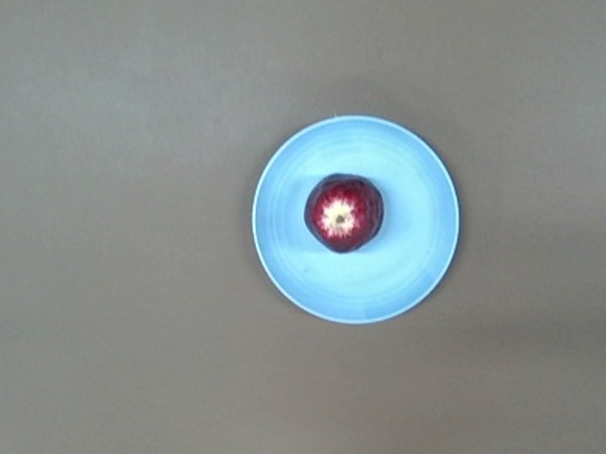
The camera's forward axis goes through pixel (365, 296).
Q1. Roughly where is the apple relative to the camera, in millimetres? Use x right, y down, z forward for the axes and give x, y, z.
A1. (-17, -75, 510)

